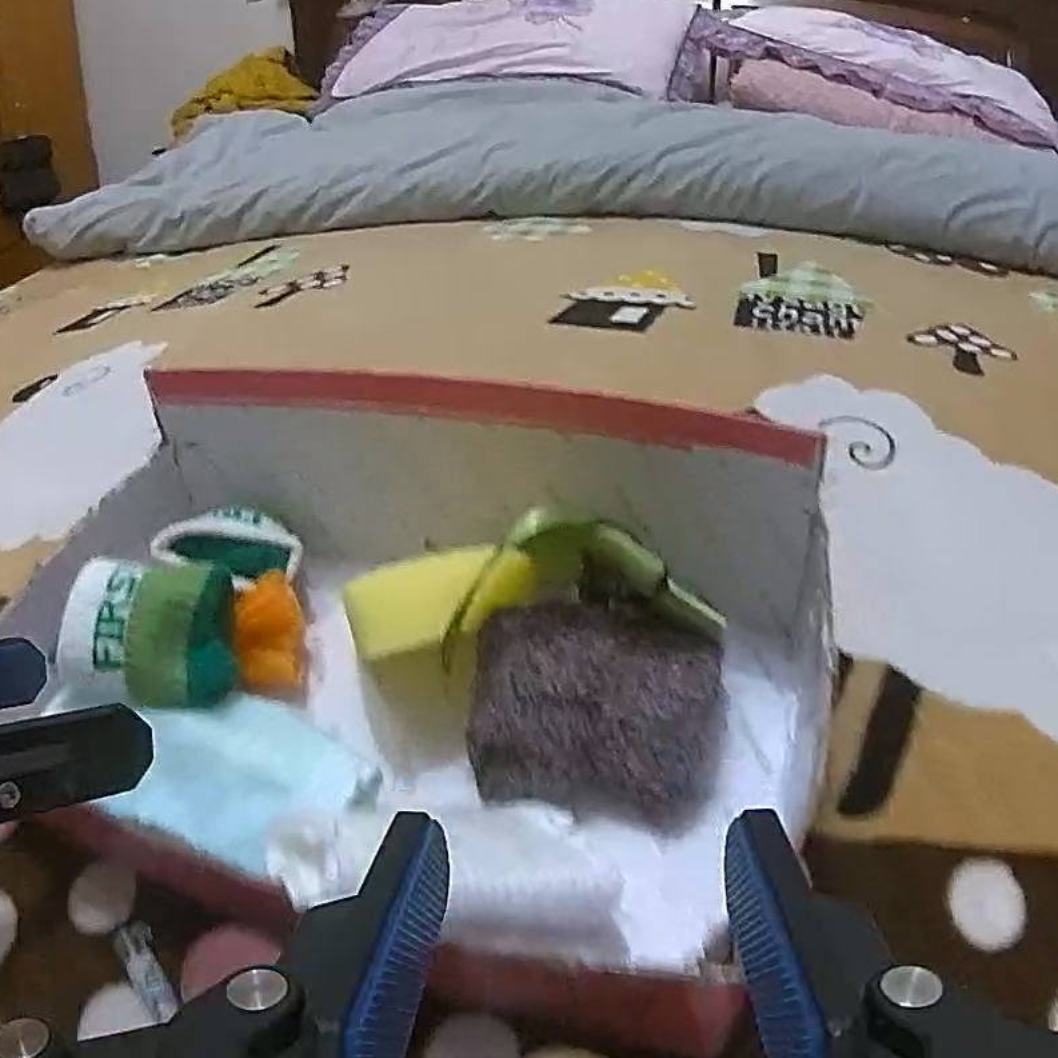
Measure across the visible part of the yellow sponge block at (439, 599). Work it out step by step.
Physical span ~ 5.8 cm
Endpoints: (350, 623), (537, 573)
Span in pixels = sqrt((537 - 350)**2 + (623 - 573)**2) = 194 px
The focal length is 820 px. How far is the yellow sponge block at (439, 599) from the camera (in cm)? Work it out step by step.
Distance = focal length * physical span / span in pixels = 820 * 5.8 / 194 = 24.5 cm
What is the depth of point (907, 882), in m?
0.221
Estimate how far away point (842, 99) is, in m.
1.178
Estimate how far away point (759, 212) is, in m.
0.818
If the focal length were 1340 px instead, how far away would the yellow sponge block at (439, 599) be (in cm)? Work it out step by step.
Distance = focal length * physical span / span in pixels = 1340 * 5.8 / 194 = 40.1 cm
